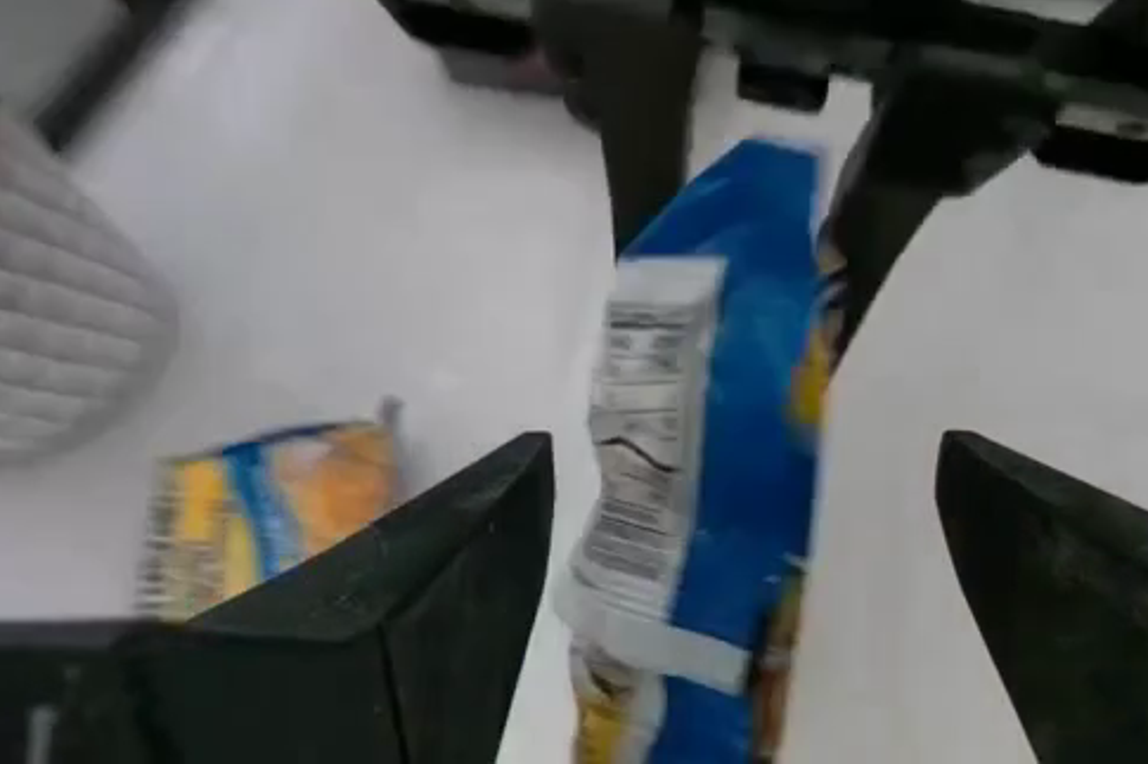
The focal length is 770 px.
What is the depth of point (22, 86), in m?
0.49
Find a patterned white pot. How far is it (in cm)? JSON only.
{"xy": [48, 313], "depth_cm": 31.6}
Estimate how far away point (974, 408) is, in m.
0.38
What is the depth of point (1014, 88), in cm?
13.5
